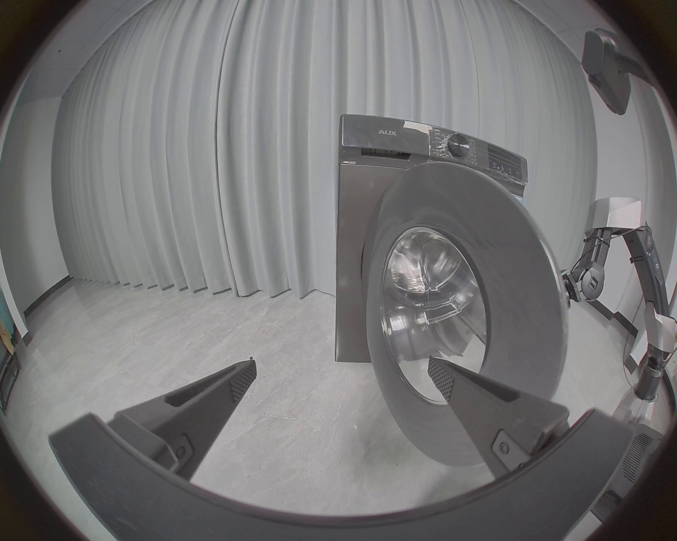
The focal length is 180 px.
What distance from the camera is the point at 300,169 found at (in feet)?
2.796

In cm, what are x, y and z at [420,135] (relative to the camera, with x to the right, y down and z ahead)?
(19.6, -32.3, 35.1)

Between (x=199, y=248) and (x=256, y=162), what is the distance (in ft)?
2.034

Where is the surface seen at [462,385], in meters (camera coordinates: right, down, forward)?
(0.056, 0.052, 0.064)

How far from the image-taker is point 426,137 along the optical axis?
13.85 inches

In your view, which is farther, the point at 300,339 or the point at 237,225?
the point at 237,225

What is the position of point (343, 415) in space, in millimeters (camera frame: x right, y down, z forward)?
(19, 485, 516)

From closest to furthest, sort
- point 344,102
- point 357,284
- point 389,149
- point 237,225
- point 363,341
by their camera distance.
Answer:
point 389,149 → point 357,284 → point 363,341 → point 344,102 → point 237,225

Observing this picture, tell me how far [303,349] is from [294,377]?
0.488 ft

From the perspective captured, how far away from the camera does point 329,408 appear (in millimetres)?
539

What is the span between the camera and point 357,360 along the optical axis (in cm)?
68.8

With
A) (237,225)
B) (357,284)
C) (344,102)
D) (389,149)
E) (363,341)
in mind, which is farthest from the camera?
(237,225)

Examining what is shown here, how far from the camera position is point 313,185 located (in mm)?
905

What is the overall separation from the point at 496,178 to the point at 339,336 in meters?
0.707

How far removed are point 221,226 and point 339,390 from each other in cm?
100.6

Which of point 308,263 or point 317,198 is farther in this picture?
point 308,263

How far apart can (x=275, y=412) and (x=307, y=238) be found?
2.786ft

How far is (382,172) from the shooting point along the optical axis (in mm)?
398

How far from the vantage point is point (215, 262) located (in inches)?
40.75

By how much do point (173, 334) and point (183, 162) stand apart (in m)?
0.957

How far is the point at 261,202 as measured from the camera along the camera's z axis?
0.887m

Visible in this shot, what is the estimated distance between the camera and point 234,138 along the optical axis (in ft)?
2.463

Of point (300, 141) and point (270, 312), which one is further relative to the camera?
point (270, 312)
